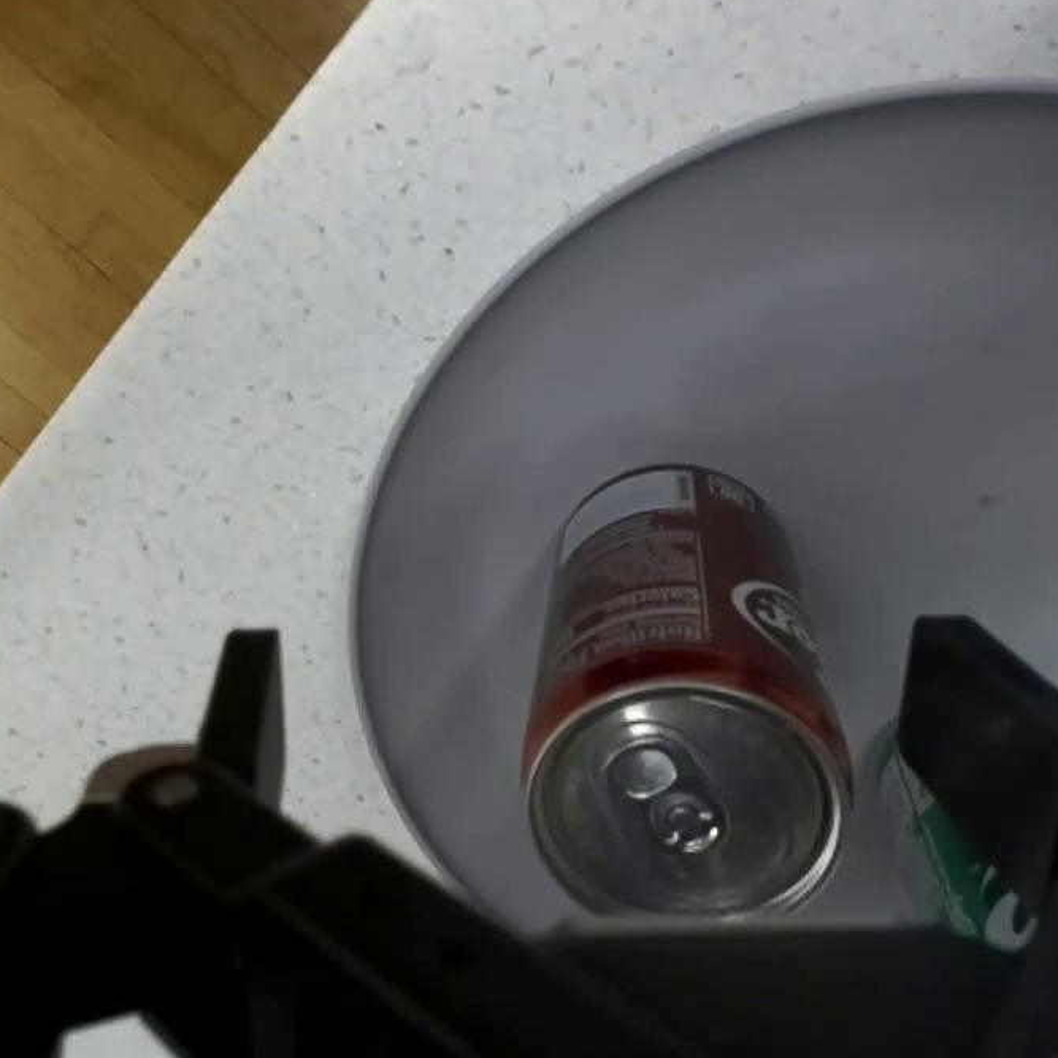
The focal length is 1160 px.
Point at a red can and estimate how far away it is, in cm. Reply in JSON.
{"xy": [687, 766], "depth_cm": 19.6}
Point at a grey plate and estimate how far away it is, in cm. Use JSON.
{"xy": [982, 310], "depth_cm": 25.4}
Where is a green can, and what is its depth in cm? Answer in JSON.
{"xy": [955, 877], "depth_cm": 24.7}
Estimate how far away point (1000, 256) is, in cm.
24.8
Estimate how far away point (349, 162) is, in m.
0.267
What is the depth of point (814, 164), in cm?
24.3
